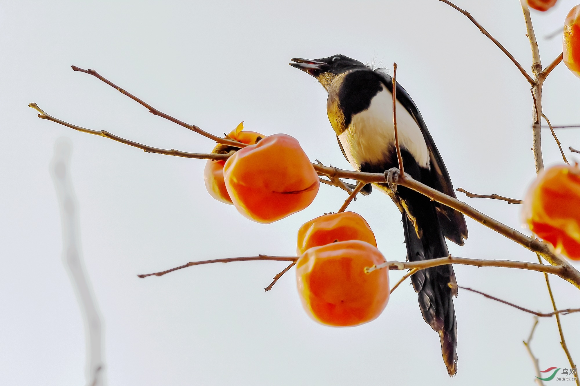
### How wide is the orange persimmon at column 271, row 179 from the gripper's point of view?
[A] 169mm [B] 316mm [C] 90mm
[C]

